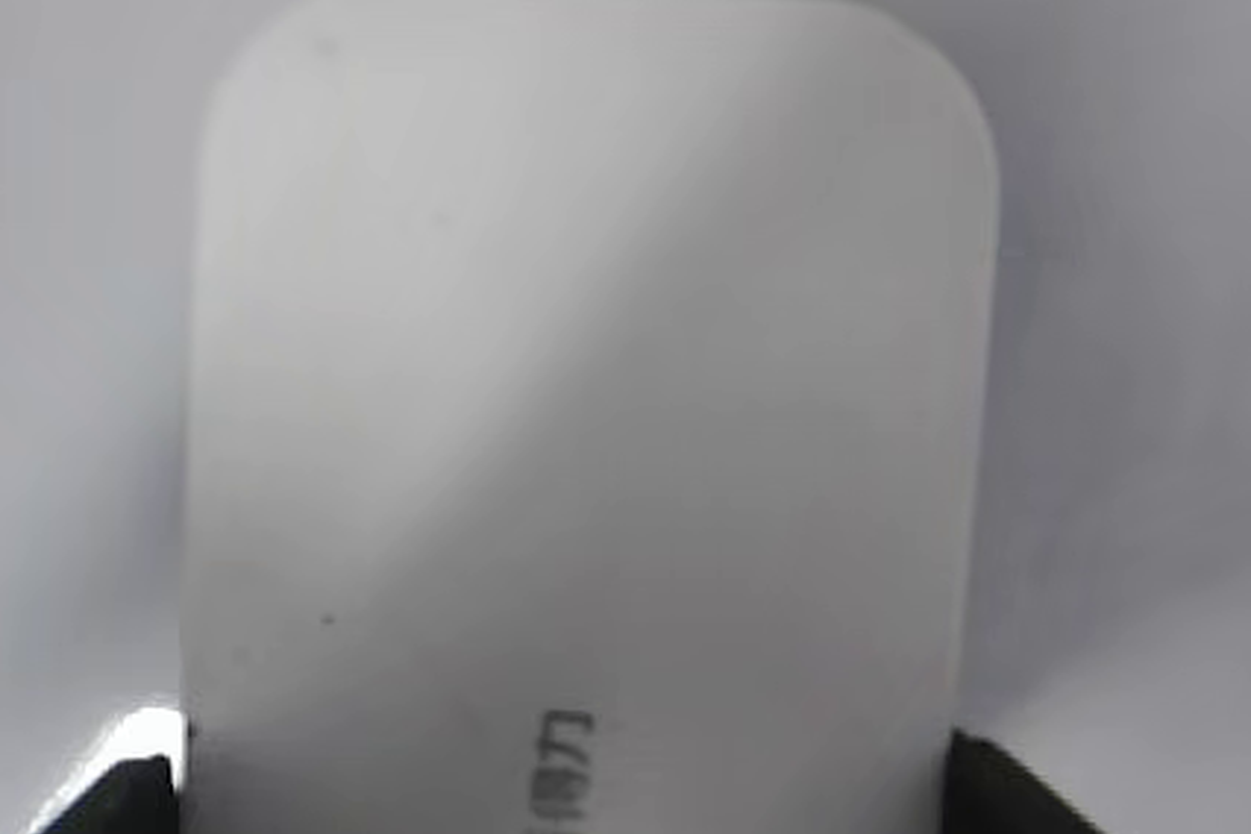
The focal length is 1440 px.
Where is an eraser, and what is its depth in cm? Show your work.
Location: (585, 480)
Opposite edges: (183, 637), (958, 645)
Size in pixels = sqrt((958 - 183)^2 + (645 - 637)^2) = 775 px
Real size: about 5.9 cm
Depth = focal length * real size / size in pixels = 1440 * 5.9 / 775 = 11.0 cm
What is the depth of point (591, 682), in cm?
11.0
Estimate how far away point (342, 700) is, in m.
0.111
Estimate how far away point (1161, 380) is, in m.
0.150
